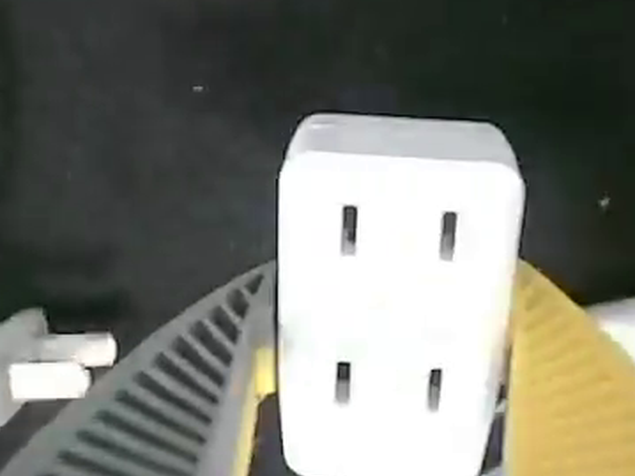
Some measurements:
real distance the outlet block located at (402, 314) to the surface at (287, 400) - 0.022 metres
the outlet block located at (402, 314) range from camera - 0.111 metres
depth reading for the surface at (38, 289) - 0.158 metres
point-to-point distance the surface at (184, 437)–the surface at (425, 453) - 0.044 metres
